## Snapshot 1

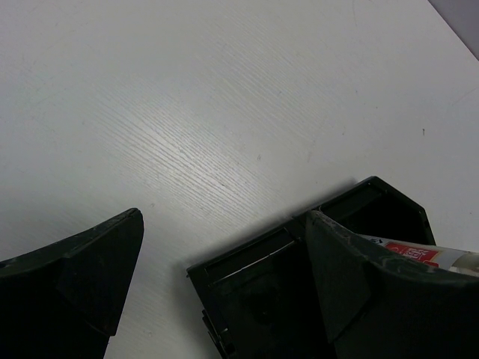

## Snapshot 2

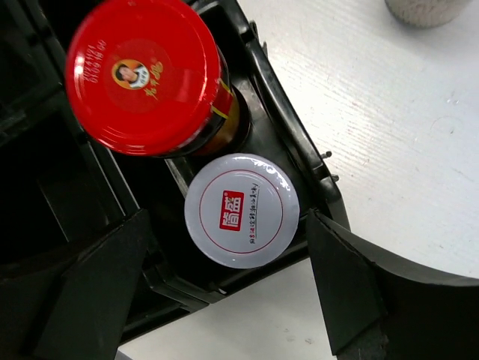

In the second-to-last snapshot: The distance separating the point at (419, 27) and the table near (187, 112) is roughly 36.8 centimetres.
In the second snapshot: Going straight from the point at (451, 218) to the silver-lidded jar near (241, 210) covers 18.2 centimetres.
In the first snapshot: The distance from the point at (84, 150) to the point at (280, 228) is 20.0 centimetres.
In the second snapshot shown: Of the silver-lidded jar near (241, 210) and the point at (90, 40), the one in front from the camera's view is the point at (90, 40).
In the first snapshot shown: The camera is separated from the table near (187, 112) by 30.2 centimetres.
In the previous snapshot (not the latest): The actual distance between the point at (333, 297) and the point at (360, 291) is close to 2.5 centimetres.
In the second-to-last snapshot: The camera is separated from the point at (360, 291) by 8.4 centimetres.
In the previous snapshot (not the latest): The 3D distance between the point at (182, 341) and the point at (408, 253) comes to 22.4 centimetres.
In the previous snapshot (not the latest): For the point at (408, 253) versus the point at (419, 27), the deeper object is the point at (419, 27).
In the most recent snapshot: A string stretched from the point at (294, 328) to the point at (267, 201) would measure 15.6 centimetres.
